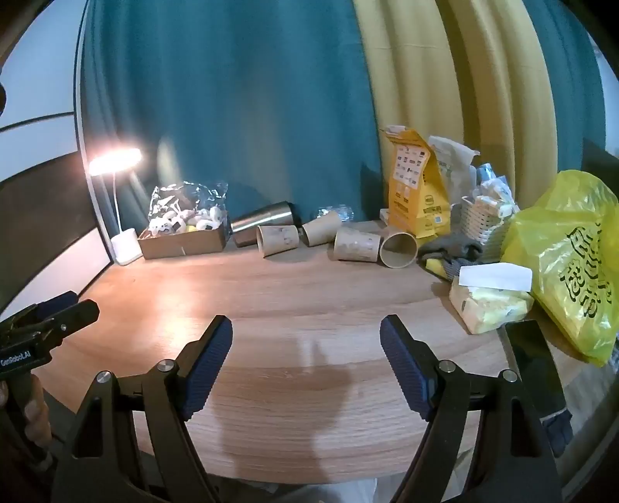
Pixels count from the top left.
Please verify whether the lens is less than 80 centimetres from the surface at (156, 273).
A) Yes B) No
A) Yes
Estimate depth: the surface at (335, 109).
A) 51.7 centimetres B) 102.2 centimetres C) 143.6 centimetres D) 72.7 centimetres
A) 51.7 centimetres
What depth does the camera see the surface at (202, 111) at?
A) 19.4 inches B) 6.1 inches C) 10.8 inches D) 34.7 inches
A) 19.4 inches
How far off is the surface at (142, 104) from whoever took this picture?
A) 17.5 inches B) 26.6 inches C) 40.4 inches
A) 17.5 inches
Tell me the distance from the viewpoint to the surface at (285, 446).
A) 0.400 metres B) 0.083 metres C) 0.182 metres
C) 0.182 metres
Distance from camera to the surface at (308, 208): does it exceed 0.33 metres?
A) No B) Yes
B) Yes
